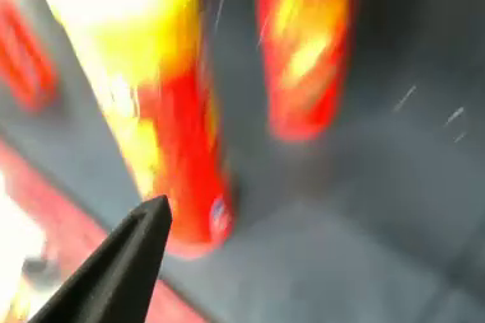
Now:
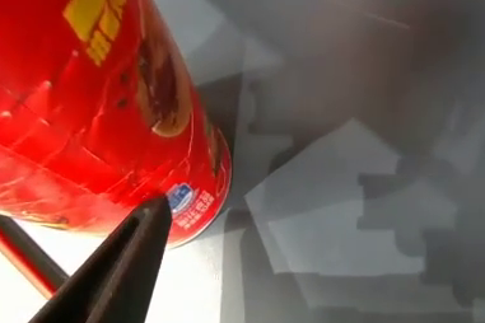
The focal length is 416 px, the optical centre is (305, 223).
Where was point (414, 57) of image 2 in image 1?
[323, 157]
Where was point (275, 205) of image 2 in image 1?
[254, 225]
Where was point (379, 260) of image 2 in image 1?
[310, 249]
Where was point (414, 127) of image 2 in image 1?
[325, 188]
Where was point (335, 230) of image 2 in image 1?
[286, 236]
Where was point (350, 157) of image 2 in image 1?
[293, 202]
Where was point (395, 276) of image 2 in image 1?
[319, 257]
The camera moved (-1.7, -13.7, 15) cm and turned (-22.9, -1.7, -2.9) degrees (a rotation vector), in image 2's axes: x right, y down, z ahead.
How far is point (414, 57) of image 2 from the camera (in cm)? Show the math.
Same point in image 1: (323, 157)
Lens distortion: small
Corrected for the turn = (323, 157) rotated by (22.9, 1.7, 2.9) degrees = (348, -35)
Shift in y = -35 - 57 = -92 px
Pixels from centre = -35 - 223 = -258 px
Depth = (focal length × move down - pixels from centre × move ahead) / shift = (416 × (-13.7) - (-258) × 15) / (-92) = (-5699.2 - (-3870)) / (-92) = -1829.2 / (-92) = 19.9 cm
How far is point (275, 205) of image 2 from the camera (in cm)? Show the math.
Same point in image 1: (254, 225)
Lens distortion: small
Corrected for the turn = (254, 225) rotated by (22.9, 1.7, 2.9) degrees = (267, 47)
Shift in y = 47 - 205 = -158 px
Pixels from centre = 47 - 223 = -176 px
Depth = (focal length × move down - pixels from centre × move ahead) / shift = (416 × (-13.7) - (-176) × 15) / (-158) = (-5699.2 - (-2640)) / (-158) = -3059.2 / (-158) = 19.4 cm
